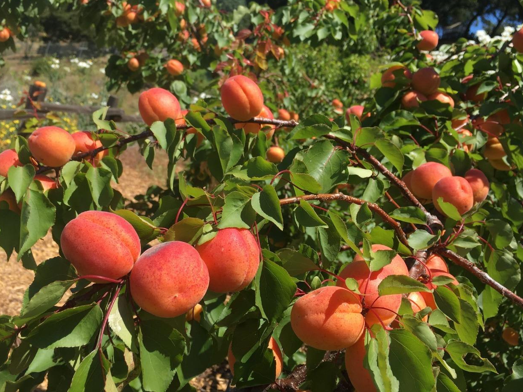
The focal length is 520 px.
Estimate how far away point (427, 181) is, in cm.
52.7
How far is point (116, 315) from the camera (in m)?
0.33
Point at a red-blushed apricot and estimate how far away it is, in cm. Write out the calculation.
Location: (371, 285)
Opposite edges: (372, 246), (385, 325)
Apparent size = √((385 − 372)² + (325 − 246)²) = 80 px
Physical size ≈ 5.4 cm
Distance = focal length × physical size ÷ apparent size = 520 × 5.4 ÷ 80 = 35.1 cm
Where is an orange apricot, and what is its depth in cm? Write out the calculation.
Location: (169, 279)
Opposite edges: (134, 300), (201, 259)
Apparent size = √((201 − 134)² + (300 − 259)²) = 79 px
Physical size ≈ 4.9 cm
Distance = focal length × physical size ÷ apparent size = 520 × 4.9 ÷ 79 = 32.3 cm
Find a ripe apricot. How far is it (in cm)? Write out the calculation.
Location: (100, 245)
Opposite edges: (62, 232), (138, 256)
Apparent size = √((138 − 62)² + (256 − 232)²) = 80 px
Physical size ≈ 5.1 cm
Distance = focal length × physical size ÷ apparent size = 520 × 5.1 ÷ 80 = 33.1 cm
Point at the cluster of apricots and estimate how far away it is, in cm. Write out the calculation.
Location: (447, 186)
Opposite edges: (403, 179), (488, 193)
Apparent size = √((488 − 403)² + (193 − 179)²) = 86 px
Physical size ≈ 8.6 cm
Distance = focal length × physical size ÷ apparent size = 520 × 8.6 ÷ 86 = 52.0 cm
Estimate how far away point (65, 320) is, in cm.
32.1
